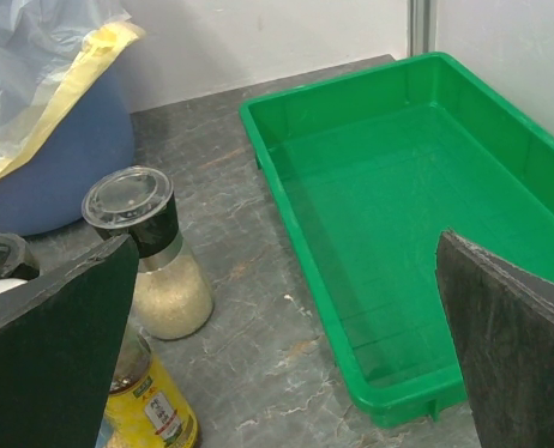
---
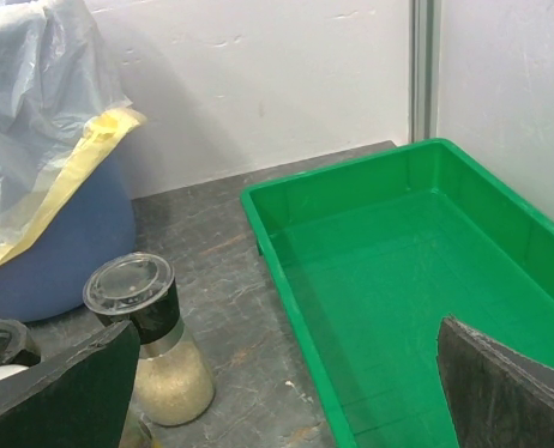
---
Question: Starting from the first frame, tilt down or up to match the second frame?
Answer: Up.

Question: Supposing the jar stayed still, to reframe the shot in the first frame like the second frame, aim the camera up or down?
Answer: Up.

